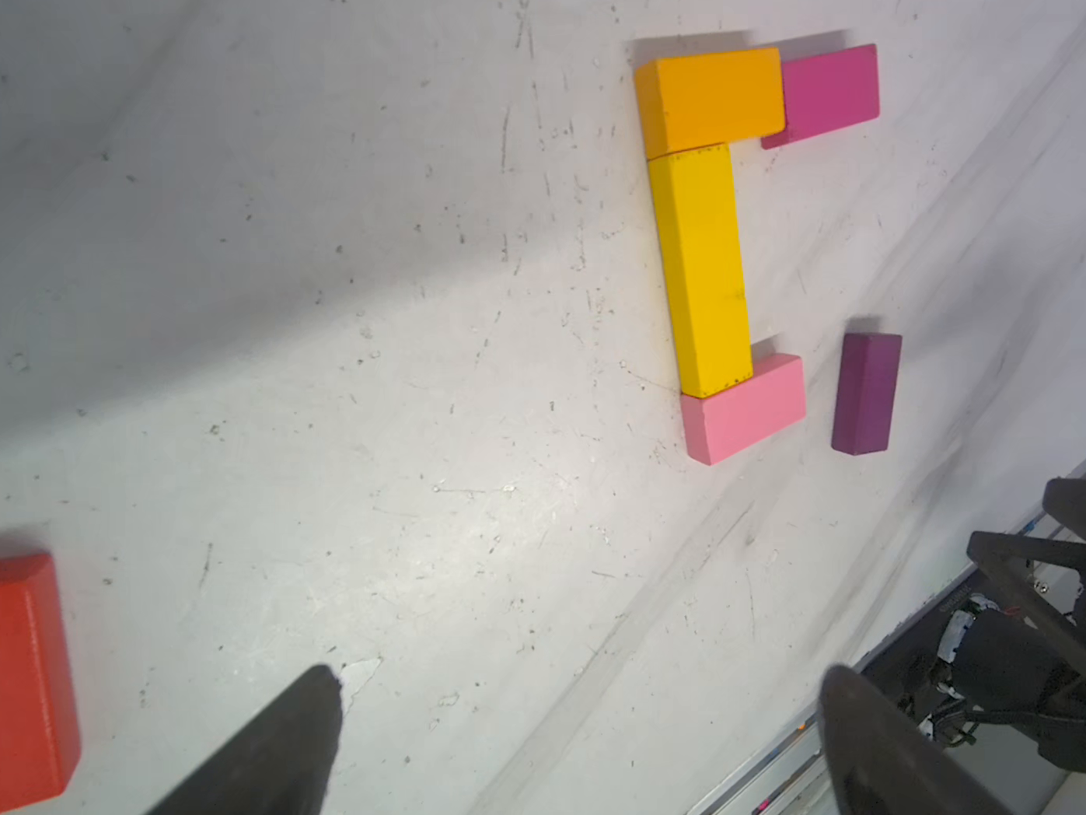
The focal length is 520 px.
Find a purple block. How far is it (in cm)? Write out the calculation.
Location: (871, 352)
Opposite edges: (857, 454), (874, 334)
Size in the image = √((874 - 857)² + (454 - 334)²) = 121 px
Physical size ≈ 5.9 cm
Distance from the camera = focal length · physical size / size in the image = 520 · 5.9 / 121 = 25.4 cm
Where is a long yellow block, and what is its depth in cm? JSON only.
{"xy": [689, 177], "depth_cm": 19.7}
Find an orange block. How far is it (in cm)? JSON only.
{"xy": [5, 656], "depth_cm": 12.9}
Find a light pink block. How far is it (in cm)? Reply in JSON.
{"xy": [731, 420], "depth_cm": 22.8}
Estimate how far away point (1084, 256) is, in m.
0.390
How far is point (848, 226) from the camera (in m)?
0.265
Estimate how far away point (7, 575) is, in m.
0.130
